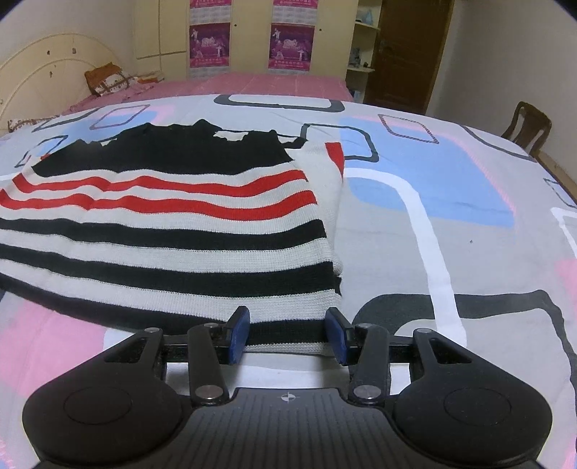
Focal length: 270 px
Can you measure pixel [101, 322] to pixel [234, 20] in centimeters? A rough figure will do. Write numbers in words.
Two hundred fifty-eight centimetres.
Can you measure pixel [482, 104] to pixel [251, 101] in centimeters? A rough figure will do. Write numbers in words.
Two hundred fifty-six centimetres.
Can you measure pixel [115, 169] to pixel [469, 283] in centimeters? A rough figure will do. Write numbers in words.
Thirty-eight centimetres.
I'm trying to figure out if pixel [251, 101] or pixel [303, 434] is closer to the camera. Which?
Pixel [303, 434].
